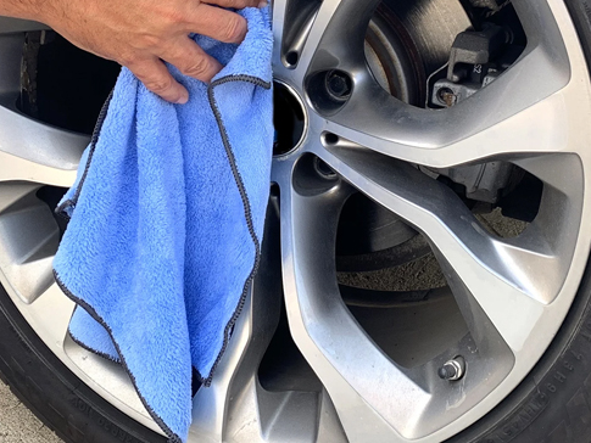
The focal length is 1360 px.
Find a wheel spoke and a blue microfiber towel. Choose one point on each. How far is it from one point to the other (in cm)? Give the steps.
Wheel spoke: at (470, 119), depth ≈ 99.4 cm
Blue microfiber towel: at (171, 223), depth ≈ 105.3 cm
Difference in the image plane ≈ 23.4 cm
Depth difference = 105.3 − 99.4 = 5.9 cm
Distance = √(difference in the image plane² + depth difference²) = √(23.4² + 5.9²) = 24.1 cm
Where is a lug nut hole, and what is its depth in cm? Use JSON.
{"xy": [329, 89], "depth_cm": 108.1}
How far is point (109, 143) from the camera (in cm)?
104.9
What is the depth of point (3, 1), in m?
1.010
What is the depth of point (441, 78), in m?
1.068
